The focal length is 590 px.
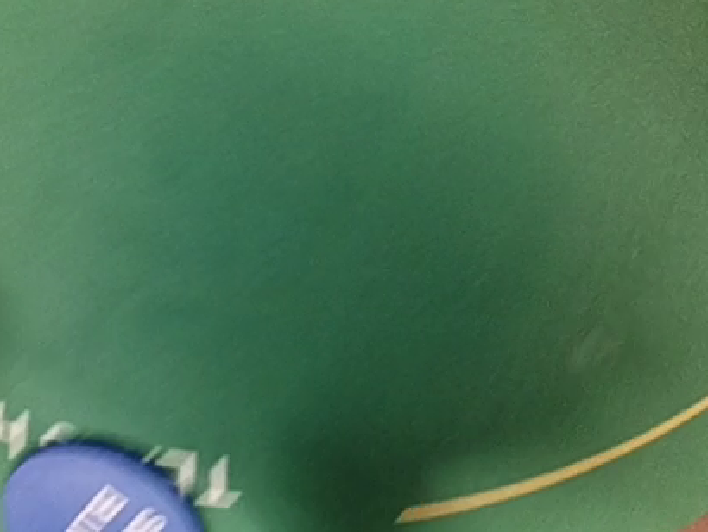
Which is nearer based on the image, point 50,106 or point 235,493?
point 50,106

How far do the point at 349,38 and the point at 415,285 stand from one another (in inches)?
1.81

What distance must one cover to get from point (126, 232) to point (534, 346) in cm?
8.1

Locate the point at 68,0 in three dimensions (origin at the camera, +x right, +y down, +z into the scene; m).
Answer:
(-0.051, -0.049, 0.090)

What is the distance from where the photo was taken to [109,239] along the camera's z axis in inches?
3.98

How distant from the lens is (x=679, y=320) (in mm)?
115

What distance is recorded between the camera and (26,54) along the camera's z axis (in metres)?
0.09

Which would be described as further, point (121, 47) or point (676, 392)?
point (676, 392)

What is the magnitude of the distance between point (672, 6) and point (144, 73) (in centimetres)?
10.3

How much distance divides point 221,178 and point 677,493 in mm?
132

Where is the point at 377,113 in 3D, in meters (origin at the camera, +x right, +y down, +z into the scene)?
(0.004, -0.027, 0.100)

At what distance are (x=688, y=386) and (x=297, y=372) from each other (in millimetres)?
89

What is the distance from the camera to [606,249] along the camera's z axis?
0.360 feet

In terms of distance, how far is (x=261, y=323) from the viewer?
4.22 inches

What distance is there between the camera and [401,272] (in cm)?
10.7

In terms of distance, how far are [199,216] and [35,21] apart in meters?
0.05

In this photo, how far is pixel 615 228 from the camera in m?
0.11

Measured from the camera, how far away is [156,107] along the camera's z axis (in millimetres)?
97

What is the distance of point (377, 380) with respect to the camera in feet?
0.37

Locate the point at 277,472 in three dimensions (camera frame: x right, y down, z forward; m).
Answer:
(-0.016, 0.042, 0.115)
